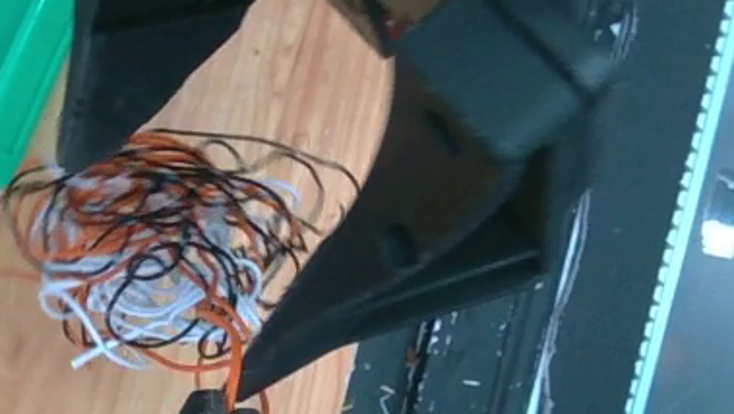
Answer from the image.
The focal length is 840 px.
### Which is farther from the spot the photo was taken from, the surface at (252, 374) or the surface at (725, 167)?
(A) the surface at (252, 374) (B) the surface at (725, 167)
B

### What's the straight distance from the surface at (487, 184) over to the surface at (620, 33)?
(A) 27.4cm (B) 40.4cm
B

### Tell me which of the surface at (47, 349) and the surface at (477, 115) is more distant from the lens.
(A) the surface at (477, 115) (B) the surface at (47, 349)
B

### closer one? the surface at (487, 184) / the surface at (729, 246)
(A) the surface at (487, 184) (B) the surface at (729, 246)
A

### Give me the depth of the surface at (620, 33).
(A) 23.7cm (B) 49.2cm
B

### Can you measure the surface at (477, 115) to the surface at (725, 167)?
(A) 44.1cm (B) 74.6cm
A

